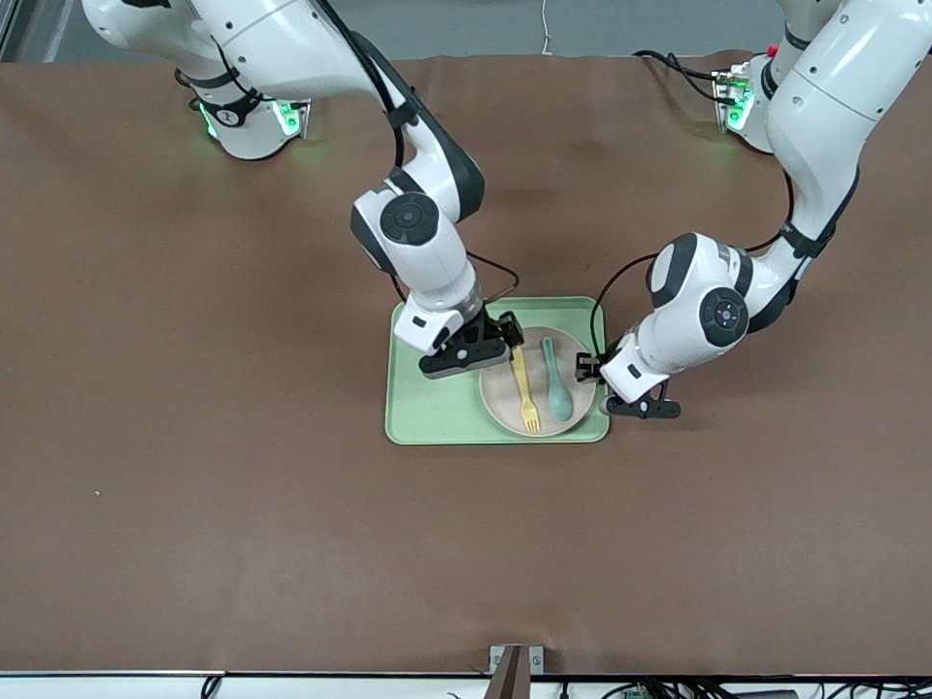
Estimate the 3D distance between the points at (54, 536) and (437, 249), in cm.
84.5
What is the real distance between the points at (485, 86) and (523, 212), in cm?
31.3
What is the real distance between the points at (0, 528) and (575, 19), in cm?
242.8
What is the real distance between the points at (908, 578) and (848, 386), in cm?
31.5
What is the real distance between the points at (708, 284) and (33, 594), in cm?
112.2
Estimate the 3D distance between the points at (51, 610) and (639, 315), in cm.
107.5
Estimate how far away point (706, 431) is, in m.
1.086
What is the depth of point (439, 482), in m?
1.067
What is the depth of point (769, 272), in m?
0.831
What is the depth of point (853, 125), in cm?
66.4
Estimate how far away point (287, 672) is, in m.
0.972
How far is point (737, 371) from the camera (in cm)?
112.2
